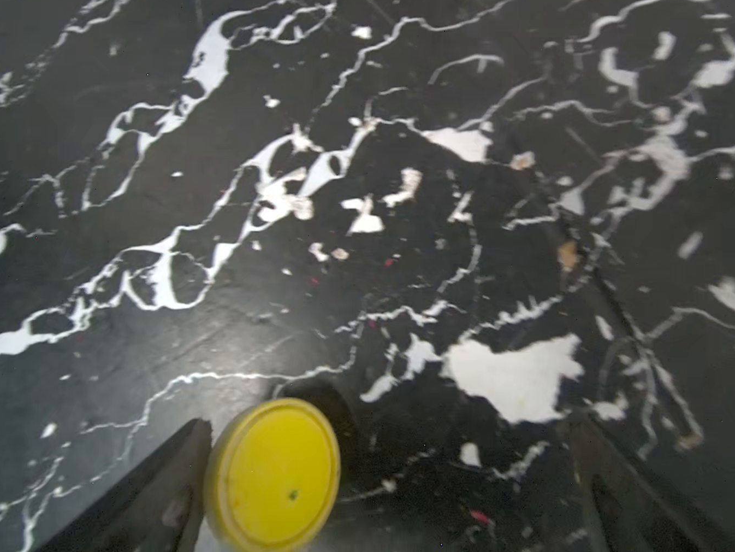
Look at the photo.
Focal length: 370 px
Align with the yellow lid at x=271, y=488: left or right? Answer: Left
